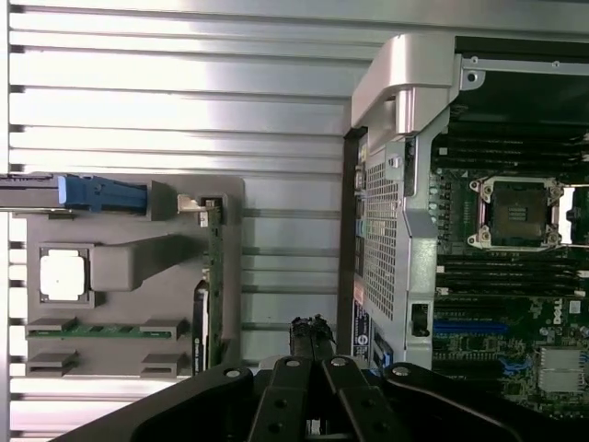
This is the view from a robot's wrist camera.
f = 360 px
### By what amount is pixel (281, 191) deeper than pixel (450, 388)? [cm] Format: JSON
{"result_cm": 28.4}

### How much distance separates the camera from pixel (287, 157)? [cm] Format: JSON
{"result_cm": 37.8}

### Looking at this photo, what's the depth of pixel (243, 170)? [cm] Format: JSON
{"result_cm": 37.7}

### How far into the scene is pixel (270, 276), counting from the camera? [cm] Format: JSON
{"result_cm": 38.2}

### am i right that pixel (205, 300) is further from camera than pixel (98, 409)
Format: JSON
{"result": false}

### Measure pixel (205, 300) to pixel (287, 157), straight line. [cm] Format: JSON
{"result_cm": 16.9}

